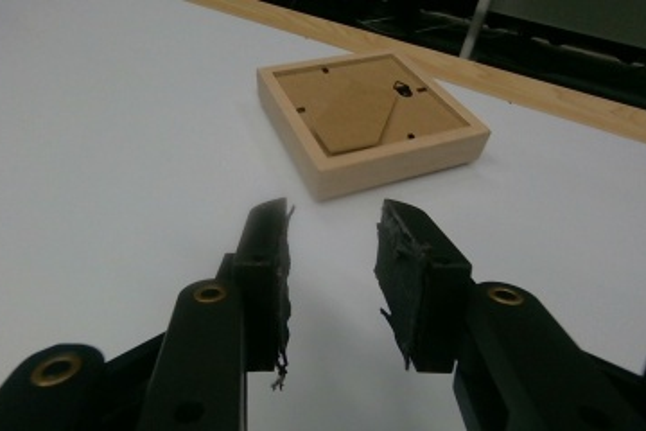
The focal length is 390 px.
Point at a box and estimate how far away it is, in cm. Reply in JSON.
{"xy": [374, 128], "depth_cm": 24.3}
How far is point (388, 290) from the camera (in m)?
0.097
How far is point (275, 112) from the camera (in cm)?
27.3
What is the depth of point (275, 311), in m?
0.078
